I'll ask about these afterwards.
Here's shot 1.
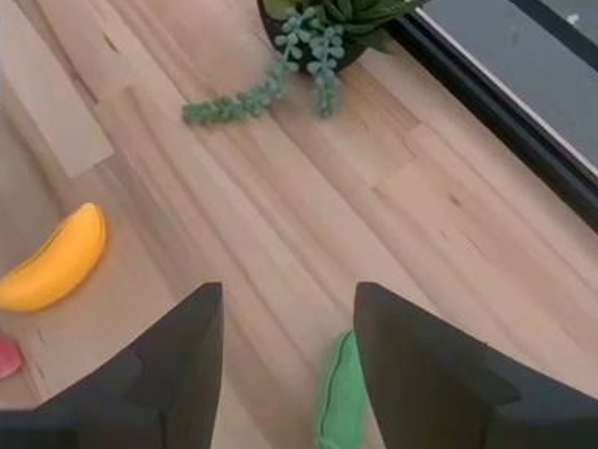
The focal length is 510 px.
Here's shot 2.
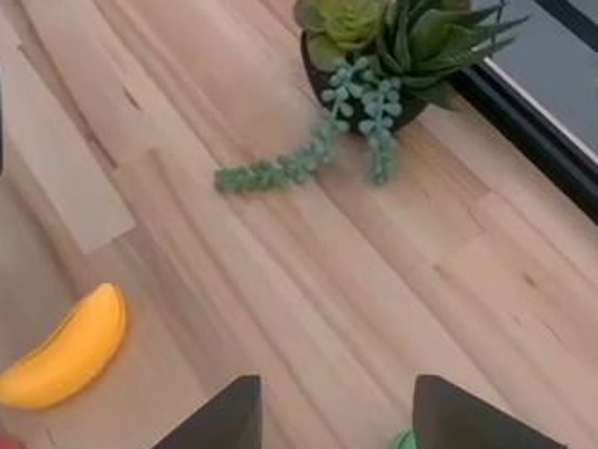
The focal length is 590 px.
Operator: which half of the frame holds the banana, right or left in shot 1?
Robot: left
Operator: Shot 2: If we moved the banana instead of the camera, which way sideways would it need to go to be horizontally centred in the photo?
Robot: right
